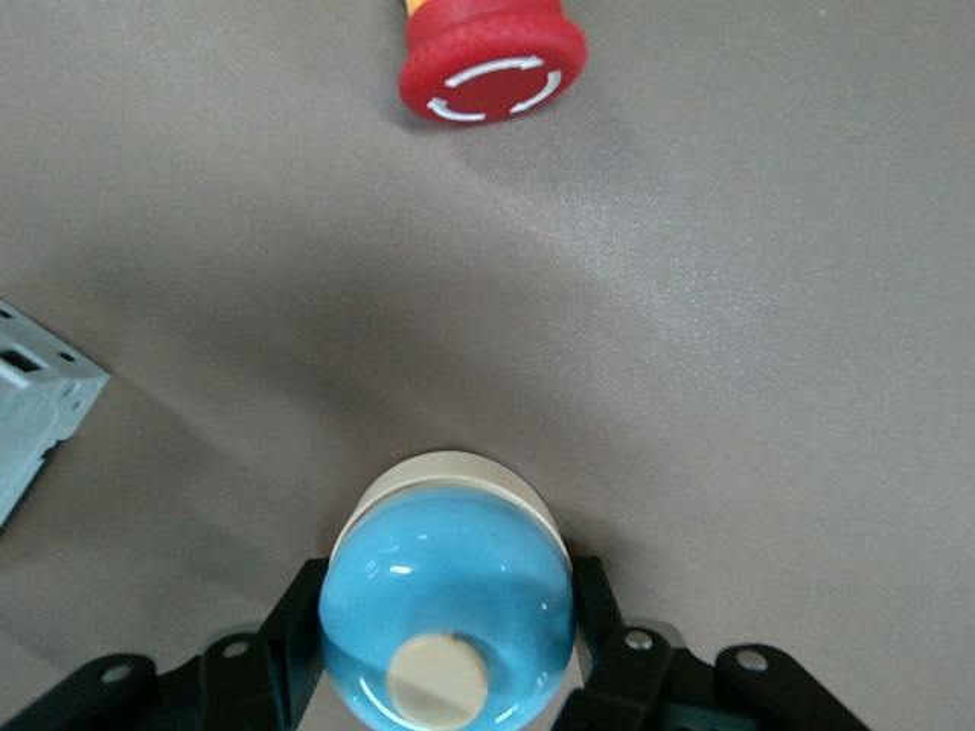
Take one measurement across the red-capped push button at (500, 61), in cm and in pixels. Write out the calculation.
Actual size ≈ 3.5 cm
Opposite edges: (405, 61), (584, 61)
Size in pixels = 584 - 405 = 179 px
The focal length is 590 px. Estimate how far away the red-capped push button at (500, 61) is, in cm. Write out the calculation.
Depth = focal length · actual size / size in pixels = 590 · 3.5 / 179 = 11.5 cm
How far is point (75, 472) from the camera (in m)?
0.149
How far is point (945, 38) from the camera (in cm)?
13.5
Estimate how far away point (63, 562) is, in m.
0.152
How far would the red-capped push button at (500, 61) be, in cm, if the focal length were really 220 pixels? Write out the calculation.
Depth = focal length · actual size / size in pixels = 220 · 3.5 / 179 = 4.3 cm
